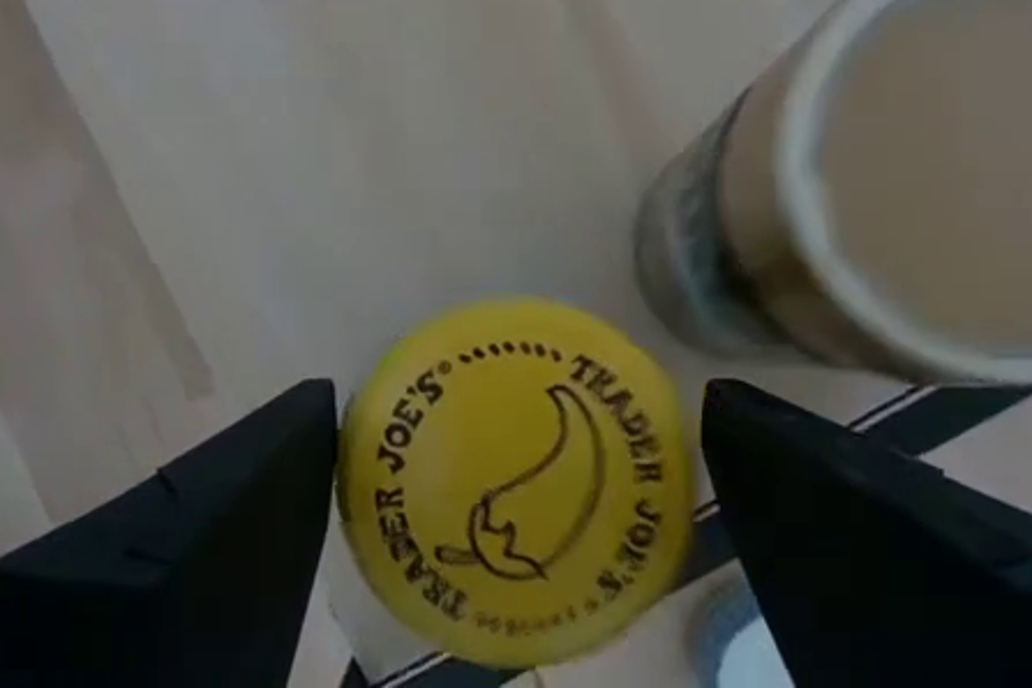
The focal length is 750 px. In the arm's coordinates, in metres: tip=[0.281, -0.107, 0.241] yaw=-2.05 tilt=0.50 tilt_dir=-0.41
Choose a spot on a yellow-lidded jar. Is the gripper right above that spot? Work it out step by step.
Yellow-lidded jar: pixel (513, 481)
Where the gripper would land: (522, 403)
Gap right in the image ≈ -0.003 m
Gap up in the image ≈ -0.008 m
Image right, in the arm's axes = (cos(yaw), sin(yaw)) = (cos(-2.05), sin(-2.05)) = (-0.461, -0.887)
Image up, in the arm's axes = (-sin(yaw), cos(yaw)) = (0.887, -0.461)
Move = gap right × image right + gap up × image up = -0.003 × (-0.461, -0.887) + (-0.008) × (0.887, -0.461) = (-0.006, 0.006) m
Goal = tip + move = (0.281, -0.107) + (-0.006, 0.006) = (0.275, -0.101) m
Length of the move = √((-0.006)² + 0.006²) = 0.008 m
Lined up (within 0.02 m)? 0.008 < 0.02, so yes
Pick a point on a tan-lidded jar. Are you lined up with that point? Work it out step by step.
Tan-lidded jar: pixel (952, 144)
Where the gripper would land: (522, 403)
Gap right in the image ≈ 0.058 m
Gap up in the image ≈ 0.034 m
Image right, in the arm's axes = (cos(yaw), sin(yaw)) = (cos(-2.05), sin(-2.05)) = (-0.461, -0.887)
Image up, in the arm's axes = (-sin(yaw), cos(yaw)) = (0.887, -0.461)
Move = gap right × image right + gap up × image up = 0.058 × (-0.461, -0.887) + 0.034 × (0.887, -0.461) = (0.003, -0.067) m
Goal = tip + move = (0.281, -0.107) + (0.003, -0.067) = (0.284, -0.174) m
Length of the move = √(0.003² + (-0.067)²) = 0.067 m
Lined up (within 0.02 m)? 0.067 ≥ 0.02, so no
